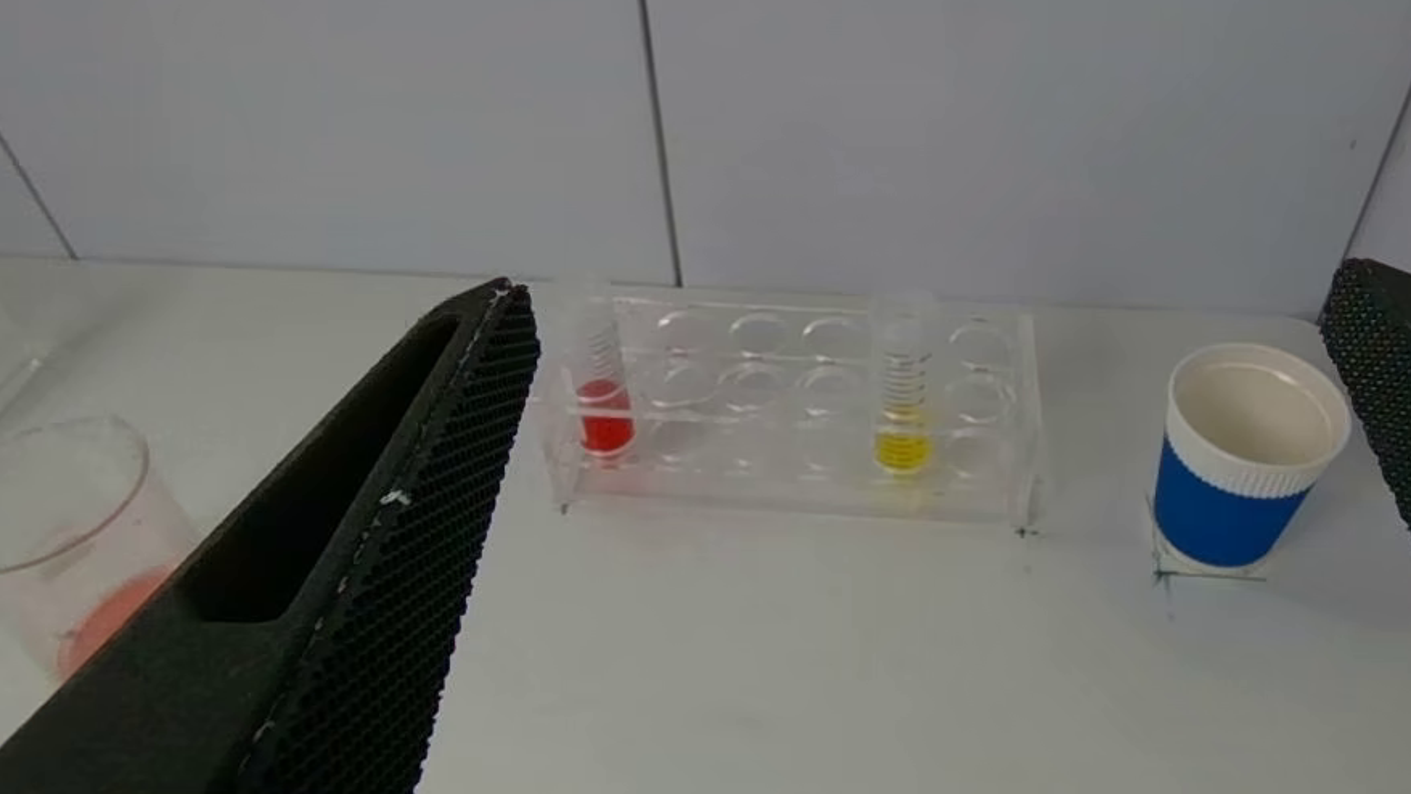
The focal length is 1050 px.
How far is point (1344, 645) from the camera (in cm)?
47.2
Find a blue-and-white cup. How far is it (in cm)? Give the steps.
Position in the image: (1260, 410)
Endpoints: (1235, 568), (1269, 347)
Apparent size = sqrt((1269 - 1235)^2 + (568 - 347)^2) = 224 px
Actual size ≈ 10.3 cm
Distance from the camera = focal length * actual size / apparent size = 1050 * 10.3 / 224 = 48.3 cm
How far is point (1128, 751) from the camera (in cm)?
43.4
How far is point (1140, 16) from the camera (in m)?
0.518
